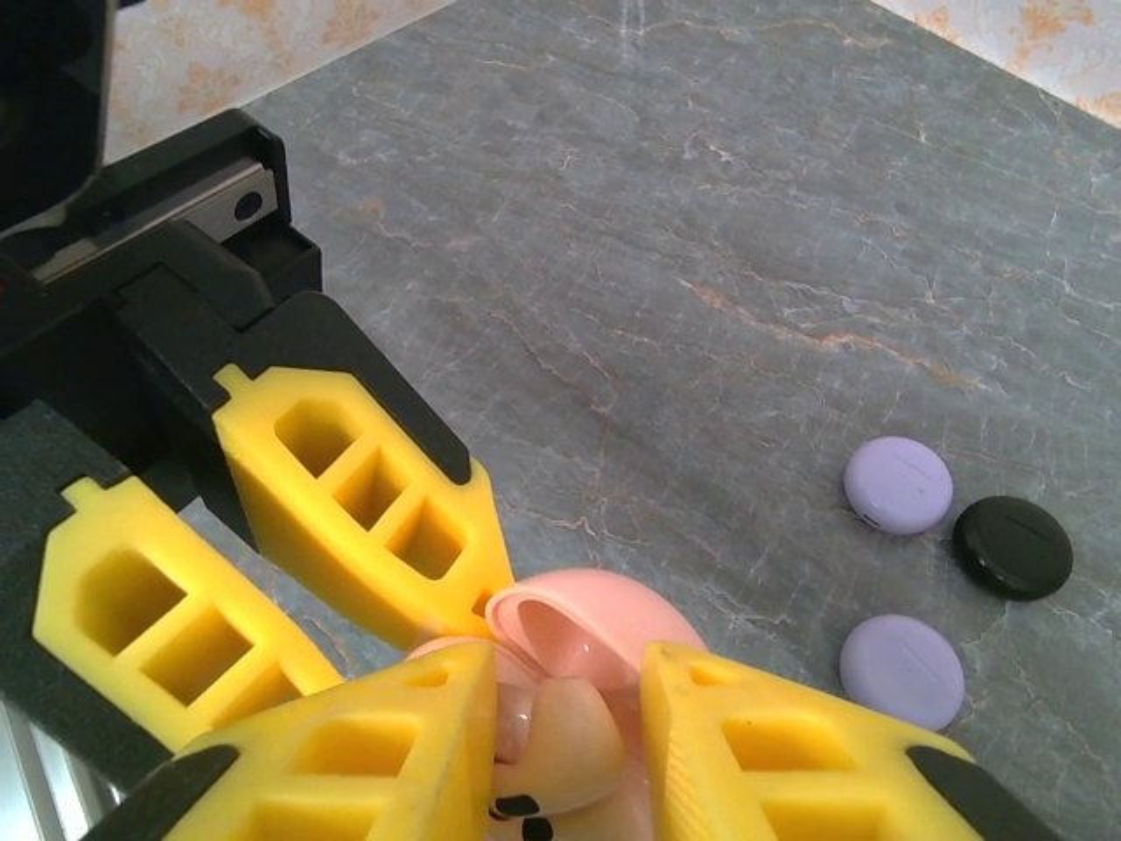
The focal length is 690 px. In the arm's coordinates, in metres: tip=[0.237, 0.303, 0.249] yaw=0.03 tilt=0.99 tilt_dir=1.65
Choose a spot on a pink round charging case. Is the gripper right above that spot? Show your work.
Pink round charging case: at (582, 622)
Where the gripper would land: (572, 678)
Error right in the image ≈ 0.001 m
Error up in the image ≈ 0.007 m
Image right, in the arm's axes = (cos(yaw), sin(yaw)) = (cos(0.03), sin(0.03)) = (1.000, 0.030)
Image up, in the arm's axes = (-sin(yaw), cos(yaw)) = (-0.030, 1.000)
Move = error right × image right + error up × image up = 0.001 × (1.000, 0.030) + 0.007 × (-0.030, 1.000) = (0.001, 0.007) m
New position = tip + move = (0.237, 0.303) + (0.001, 0.007) = (0.238, 0.310) m
Distance to move = √(0.001² + 0.007²) = 0.007 m
Lined up (within 0.02 m)? 0.007 < 0.02, so yes
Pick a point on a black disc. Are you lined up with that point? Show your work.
Black disc: at (1013, 547)
Where the gripper would land: (572, 678)
Error right in the image ≈ 0.187 m
Error up in the image ≈ 0.089 m
Image right, in the arm's axes = (cos(yaw), sin(yaw)) = (cos(0.03), sin(0.03)) = (1.000, 0.030)
Image up, in the arm's axes = (-sin(yaw), cos(yaw)) = (-0.030, 1.000)
Move = error right × image right + error up × image up = 0.187 × (1.000, 0.030) + 0.089 × (-0.030, 1.000) = (0.184, 0.095) m
New position = tip + move = (0.237, 0.303) + (0.184, 0.095) = (0.421, 0.398) m
Distance to move = √(0.184² + 0.095²) = 0.207 m
Lined up (within 0.02 m)? 0.207 ≥ 0.02, so no
